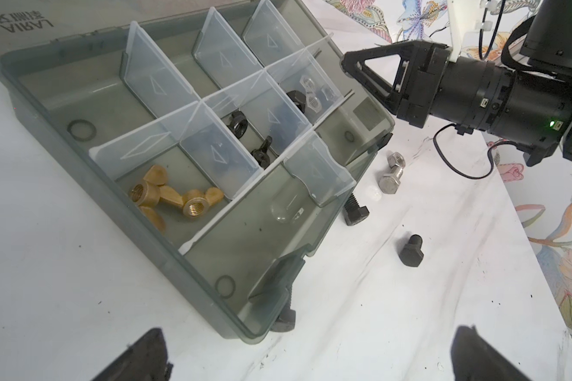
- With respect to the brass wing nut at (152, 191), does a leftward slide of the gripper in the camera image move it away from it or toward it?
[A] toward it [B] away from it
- A
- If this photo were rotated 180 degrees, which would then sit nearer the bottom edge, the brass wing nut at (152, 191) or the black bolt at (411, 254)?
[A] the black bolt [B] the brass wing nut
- B
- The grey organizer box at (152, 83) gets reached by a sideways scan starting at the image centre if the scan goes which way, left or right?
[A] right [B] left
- B
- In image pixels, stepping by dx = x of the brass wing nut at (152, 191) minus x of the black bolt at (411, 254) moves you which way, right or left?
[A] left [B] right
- A
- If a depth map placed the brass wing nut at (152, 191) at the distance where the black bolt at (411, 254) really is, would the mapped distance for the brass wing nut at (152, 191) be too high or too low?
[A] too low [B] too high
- B
